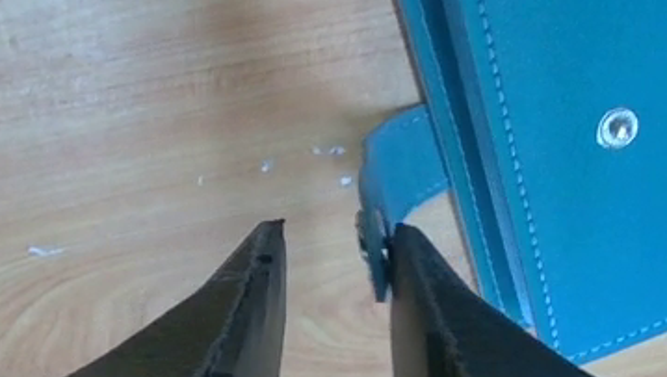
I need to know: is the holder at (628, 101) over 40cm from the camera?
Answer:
no
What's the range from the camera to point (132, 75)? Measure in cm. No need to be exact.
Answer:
17
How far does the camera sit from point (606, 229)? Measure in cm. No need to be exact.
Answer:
17
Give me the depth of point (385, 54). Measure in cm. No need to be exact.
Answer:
17
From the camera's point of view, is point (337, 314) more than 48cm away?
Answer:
no
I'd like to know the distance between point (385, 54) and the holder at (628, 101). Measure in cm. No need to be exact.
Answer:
5
